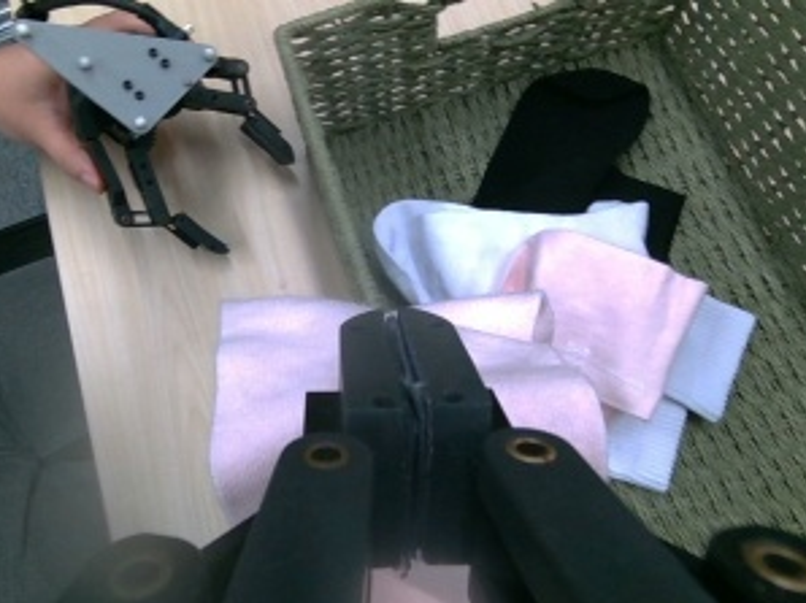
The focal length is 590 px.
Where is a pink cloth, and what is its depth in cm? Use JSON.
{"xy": [626, 304], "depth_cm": 30.2}
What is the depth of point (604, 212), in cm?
34.8
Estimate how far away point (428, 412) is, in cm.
7.9
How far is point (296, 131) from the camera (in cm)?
42.1
